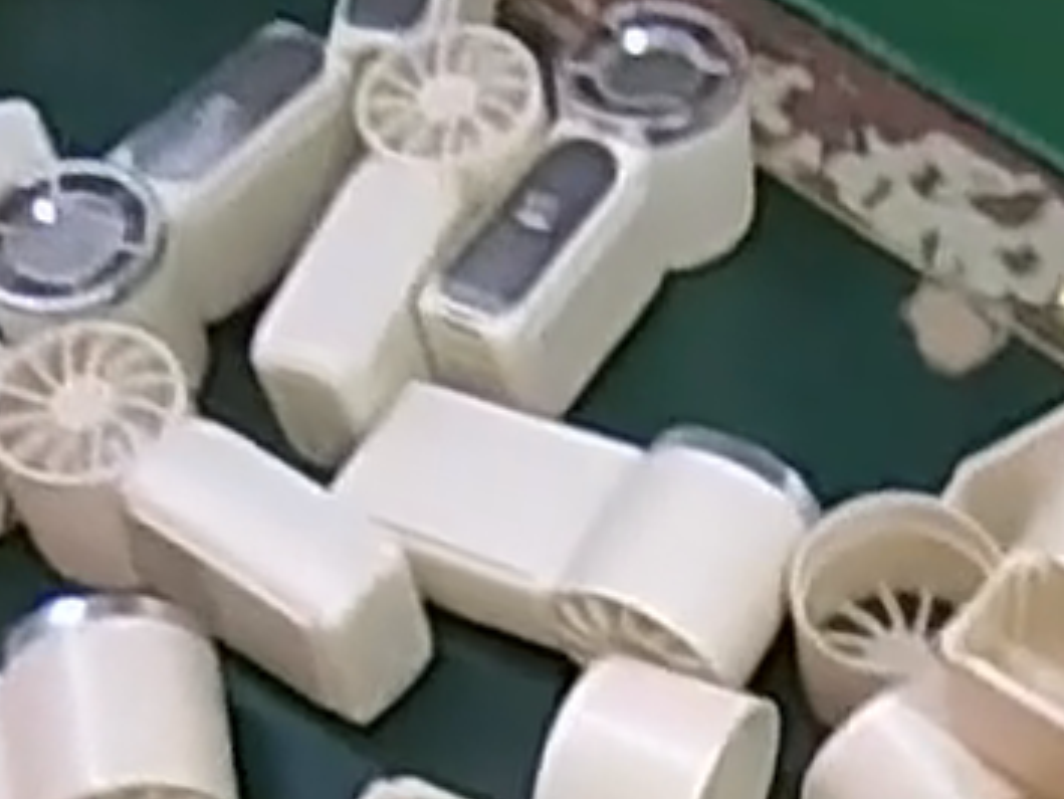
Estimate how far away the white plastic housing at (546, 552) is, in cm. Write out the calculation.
Edge pixels: (335, 488), (794, 565)
Physical span: about 9.1 cm
Apparent span = sqrt((794 - 335)^2 + (565 - 488)^2) = 465 px
Focal length: about 2300 px
Distance from the camera = focal length * physical span / apparent span = 2300 * 9.1 / 465 = 45.0 cm
